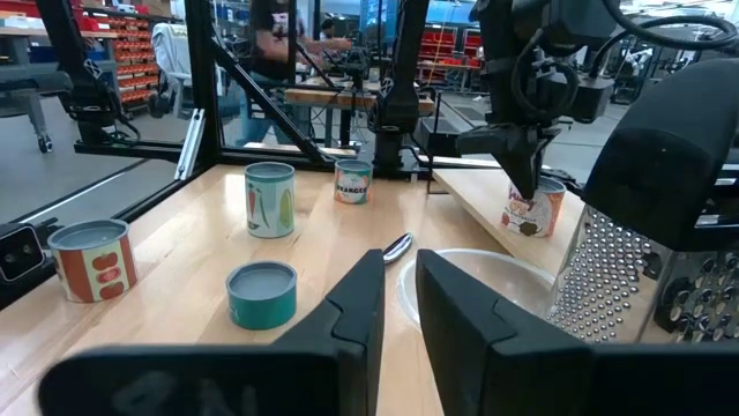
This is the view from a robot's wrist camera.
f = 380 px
closest to end effector among the grater at pixel <644, 289> and the small orange-lettered can at pixel <90, 246>:
grater
fingertip-to-veg can at pixel <270, 175> distance (cm):
42.4
